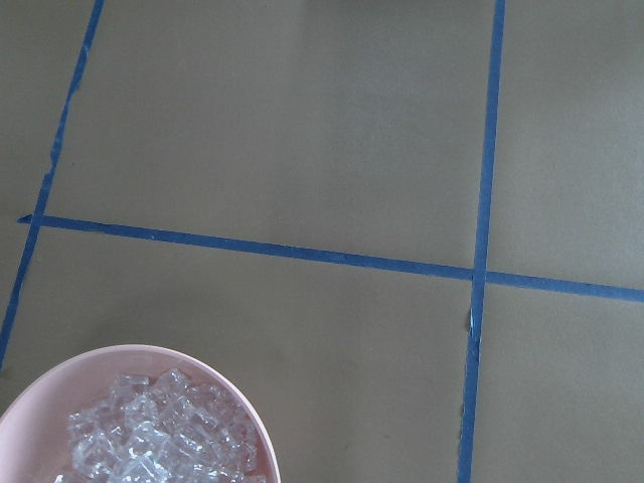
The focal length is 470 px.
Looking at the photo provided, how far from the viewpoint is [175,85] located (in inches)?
17.78

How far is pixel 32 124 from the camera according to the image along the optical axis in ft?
1.484

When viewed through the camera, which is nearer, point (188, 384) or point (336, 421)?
point (188, 384)

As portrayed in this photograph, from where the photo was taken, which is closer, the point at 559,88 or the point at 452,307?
the point at 452,307

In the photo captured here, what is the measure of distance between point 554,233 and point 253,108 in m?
0.293

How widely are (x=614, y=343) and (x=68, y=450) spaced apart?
434mm

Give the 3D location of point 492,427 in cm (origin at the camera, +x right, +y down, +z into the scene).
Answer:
(13.4, 14.8, 36.8)

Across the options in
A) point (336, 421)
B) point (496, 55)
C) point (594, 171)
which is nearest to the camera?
point (336, 421)

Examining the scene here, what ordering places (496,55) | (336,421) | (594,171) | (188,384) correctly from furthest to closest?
(496,55)
(594,171)
(336,421)
(188,384)

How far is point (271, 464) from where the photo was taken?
12.07 inches

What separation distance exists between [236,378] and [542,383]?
0.248 m

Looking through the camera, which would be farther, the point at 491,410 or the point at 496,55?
the point at 496,55

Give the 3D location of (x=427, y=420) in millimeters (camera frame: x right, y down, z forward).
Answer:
(83, 144, 372)

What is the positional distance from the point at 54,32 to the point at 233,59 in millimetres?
192

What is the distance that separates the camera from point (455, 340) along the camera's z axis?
1.259ft

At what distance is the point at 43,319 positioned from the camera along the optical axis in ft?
1.346

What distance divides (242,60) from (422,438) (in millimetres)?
376

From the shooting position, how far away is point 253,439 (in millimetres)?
343

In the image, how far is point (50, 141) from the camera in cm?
44.7

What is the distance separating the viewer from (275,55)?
0.451 metres

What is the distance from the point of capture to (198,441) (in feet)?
1.120

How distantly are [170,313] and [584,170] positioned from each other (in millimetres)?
382

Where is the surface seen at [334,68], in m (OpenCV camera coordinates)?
(0.011, -0.163, 0.444)
